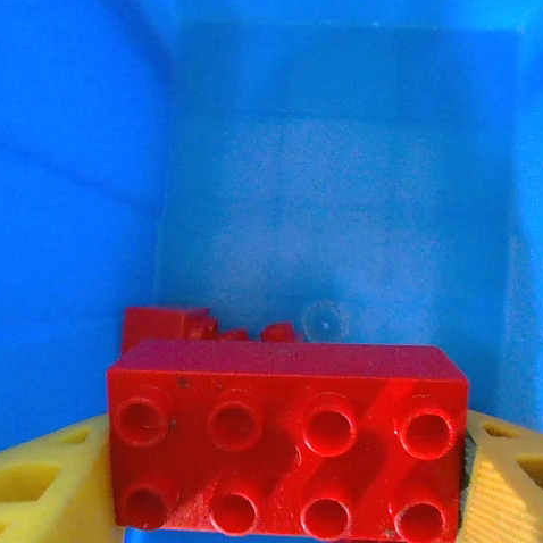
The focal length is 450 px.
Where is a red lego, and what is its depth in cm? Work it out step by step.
Position in the image: (322, 441)
Edge pixels: (111, 436), (463, 445)
Size in the image = √((463 - 111)² + (445 - 436)²) = 352 px
Physical size ≈ 6.1 cm
Depth = focal length · physical size / size in the image = 450 · 6.1 / 352 = 7.8 cm
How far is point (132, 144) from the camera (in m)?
0.138
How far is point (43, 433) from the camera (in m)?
0.101
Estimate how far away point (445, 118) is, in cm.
16.3
